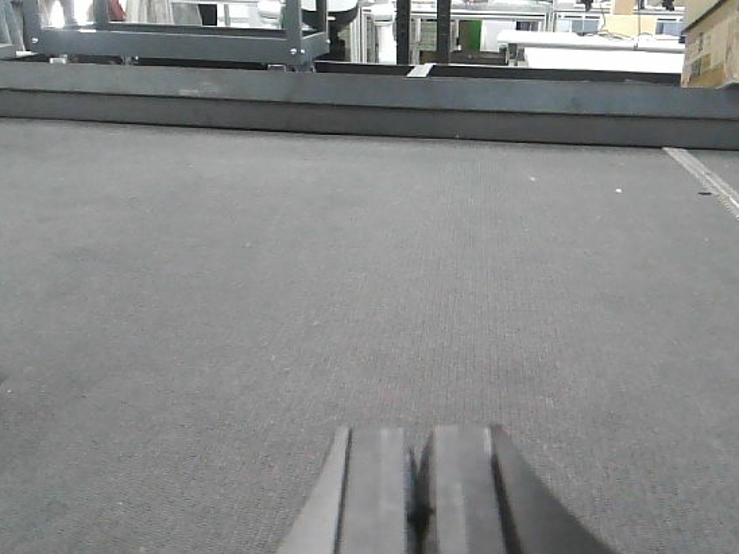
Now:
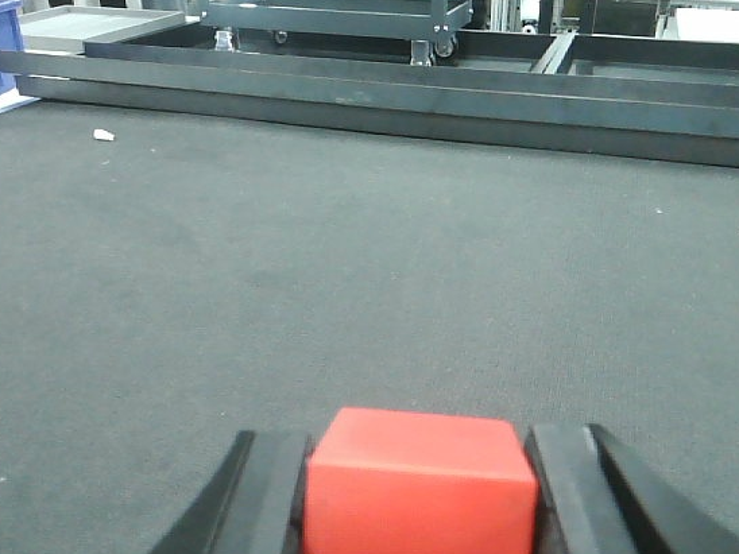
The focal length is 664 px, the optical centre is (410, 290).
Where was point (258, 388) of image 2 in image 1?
[62, 360]
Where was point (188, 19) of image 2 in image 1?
[19, 53]
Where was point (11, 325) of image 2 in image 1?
out of view
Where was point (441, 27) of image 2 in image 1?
[298, 50]
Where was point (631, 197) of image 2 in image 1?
[504, 169]
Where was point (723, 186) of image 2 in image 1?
[592, 158]
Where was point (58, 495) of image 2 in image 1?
out of view
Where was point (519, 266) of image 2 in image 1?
[393, 228]
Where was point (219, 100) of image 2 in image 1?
[41, 99]
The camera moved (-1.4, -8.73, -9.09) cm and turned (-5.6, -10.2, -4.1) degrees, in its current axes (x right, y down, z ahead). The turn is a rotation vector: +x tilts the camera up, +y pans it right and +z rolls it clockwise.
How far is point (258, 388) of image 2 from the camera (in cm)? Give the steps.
In image 1: (62, 360)
Lens distortion: small
Without the rotation = (62, 360) rotated by (5.6, 10.2, 4.1) degrees = (201, 273)
Parallax in y = 273 - 388 = -115 px
Pixels from centre = 273 - 290 = -17 px
Depth = (focal length · move down - pixels from centre · move ahead) / parallax = (664 · (-8.73) - (-17) · (-9.09)) / (-115) = (-5796.72 - 154.53) / (-115) = -5951.25 / (-115) = 51.8 cm
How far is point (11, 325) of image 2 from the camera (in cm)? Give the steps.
In image 1: out of view, so can't triangulate
Depth ≈ 59.0 cm
